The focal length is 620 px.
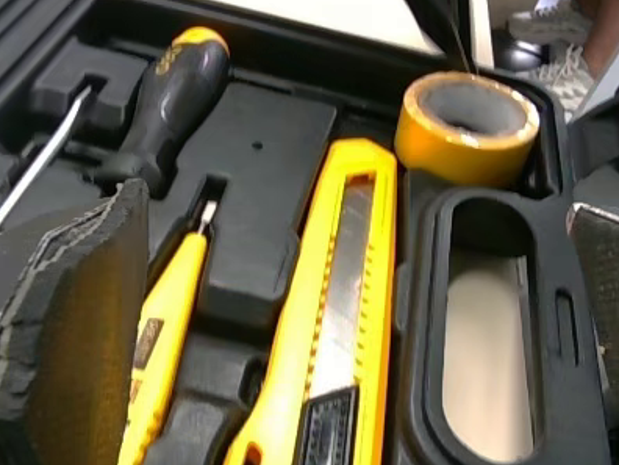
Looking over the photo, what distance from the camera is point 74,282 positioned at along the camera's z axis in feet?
0.220

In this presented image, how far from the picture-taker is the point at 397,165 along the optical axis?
0.220 metres

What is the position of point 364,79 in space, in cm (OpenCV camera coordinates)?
(2.2, -6.0, 24.3)

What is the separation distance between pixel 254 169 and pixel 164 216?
3.4 centimetres

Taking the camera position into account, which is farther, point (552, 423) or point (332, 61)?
point (332, 61)

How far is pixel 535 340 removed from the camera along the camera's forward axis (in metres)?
0.166

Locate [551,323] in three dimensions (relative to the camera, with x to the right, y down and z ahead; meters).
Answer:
(0.066, 0.025, 0.166)

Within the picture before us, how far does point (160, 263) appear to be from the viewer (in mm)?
171

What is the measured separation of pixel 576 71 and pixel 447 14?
4.690 ft

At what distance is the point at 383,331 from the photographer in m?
0.167

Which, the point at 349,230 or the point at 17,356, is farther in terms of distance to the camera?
the point at 349,230

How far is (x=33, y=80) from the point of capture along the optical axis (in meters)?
0.207

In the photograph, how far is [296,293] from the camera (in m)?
0.170

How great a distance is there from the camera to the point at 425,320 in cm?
16.5

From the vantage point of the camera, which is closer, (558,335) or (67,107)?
(558,335)

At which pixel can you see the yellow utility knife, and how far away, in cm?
[324,351], 16.0 cm

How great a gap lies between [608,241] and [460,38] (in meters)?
0.156

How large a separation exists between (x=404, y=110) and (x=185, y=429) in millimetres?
132
